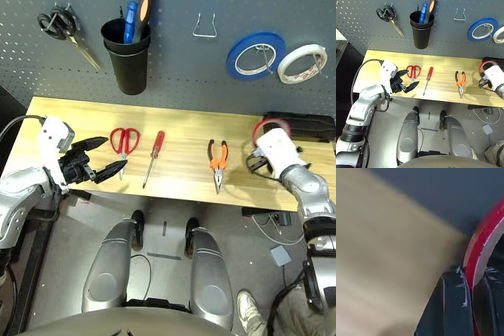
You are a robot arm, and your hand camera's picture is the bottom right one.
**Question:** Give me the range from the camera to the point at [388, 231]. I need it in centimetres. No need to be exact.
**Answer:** 26

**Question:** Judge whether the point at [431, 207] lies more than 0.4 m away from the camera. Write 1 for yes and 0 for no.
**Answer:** 0

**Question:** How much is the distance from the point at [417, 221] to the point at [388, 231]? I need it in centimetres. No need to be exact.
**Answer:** 3

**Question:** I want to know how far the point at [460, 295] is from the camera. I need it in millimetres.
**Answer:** 101

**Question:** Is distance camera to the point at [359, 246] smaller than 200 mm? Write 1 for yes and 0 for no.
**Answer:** 0

